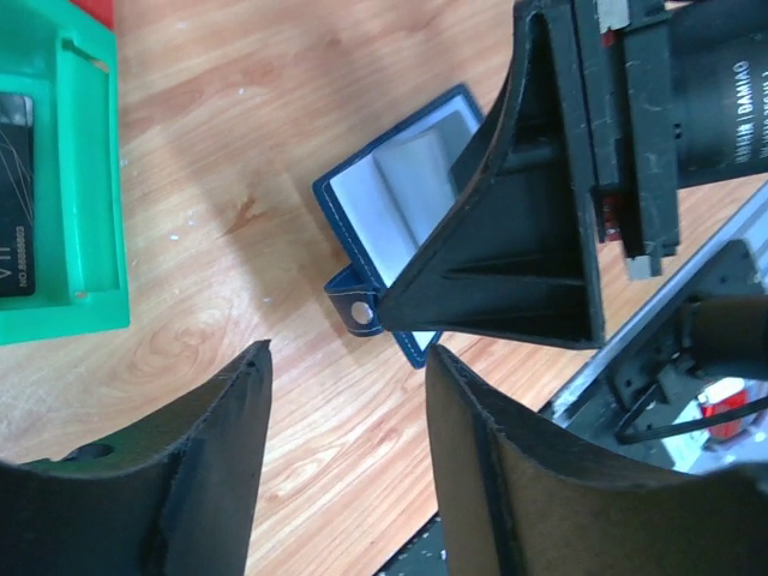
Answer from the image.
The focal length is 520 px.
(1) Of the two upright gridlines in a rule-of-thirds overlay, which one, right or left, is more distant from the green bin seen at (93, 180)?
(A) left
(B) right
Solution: B
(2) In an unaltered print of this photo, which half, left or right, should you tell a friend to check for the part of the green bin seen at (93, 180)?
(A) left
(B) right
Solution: A
